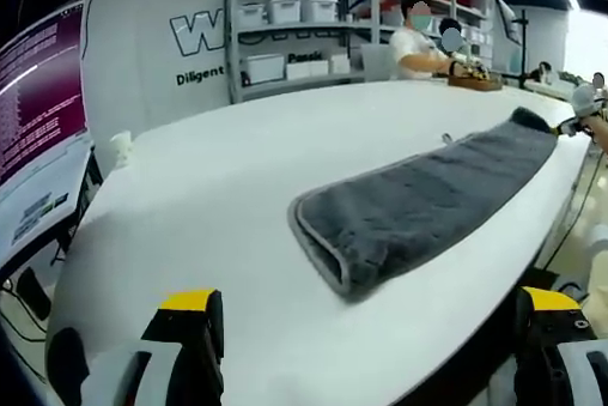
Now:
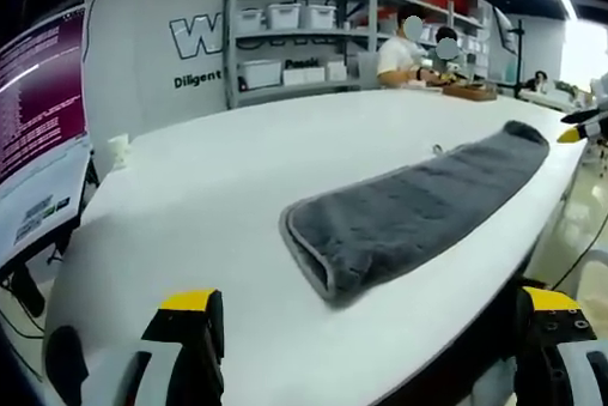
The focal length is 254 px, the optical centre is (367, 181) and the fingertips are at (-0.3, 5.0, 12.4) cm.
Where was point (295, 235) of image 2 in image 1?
[304, 227]
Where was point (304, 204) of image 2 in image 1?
[314, 195]
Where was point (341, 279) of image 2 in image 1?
[356, 272]
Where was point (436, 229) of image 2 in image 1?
[451, 217]
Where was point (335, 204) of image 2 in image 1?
[347, 193]
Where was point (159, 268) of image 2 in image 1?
[162, 265]
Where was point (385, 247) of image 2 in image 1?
[400, 237]
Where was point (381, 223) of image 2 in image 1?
[394, 212]
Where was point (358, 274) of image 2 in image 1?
[374, 266]
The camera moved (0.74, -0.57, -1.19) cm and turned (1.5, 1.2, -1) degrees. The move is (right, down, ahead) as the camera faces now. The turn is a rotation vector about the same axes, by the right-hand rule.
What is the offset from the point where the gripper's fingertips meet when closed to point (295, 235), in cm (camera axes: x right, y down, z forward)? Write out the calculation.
In image 1: (304, 227)
Lens distortion: small
Without the rotation = (304, 227) rotated by (-1.5, -1.2, 1) degrees = (297, 233)
Disparity in x = 297 - 295 = 2 px, too small to triangulate
Estimated depth ≈ 27.1 cm
Right of the camera ≈ -8.1 cm
Down from the camera ≈ 6.0 cm
From the fingertips = (right, down, depth) - fingertips = (-8.1, 6.0, 27.1) - (-0.3, 5.0, 12.4) = (-7.8, 1.0, 14.7) cm
Between the fingers? no
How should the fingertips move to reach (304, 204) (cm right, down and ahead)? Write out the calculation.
In image 1: (314, 195)
Lens distortion: small
Without the rotation = (314, 195) rotated by (-1.5, -1.2, 1) degrees = (308, 201)
Disparity in x = 308 - 304 = 4 px, too small to triangulate
Estimated depth ≈ 32.6 cm
Right of the camera ≈ -8.3 cm
Down from the camera ≈ 3.0 cm
From the fingertips = (right, down, depth) - fingertips = (-8.3, 3.0, 32.6) - (-0.3, 5.0, 12.4) = (-8.0, -2.0, 20.2) cm
Between the fingers? no
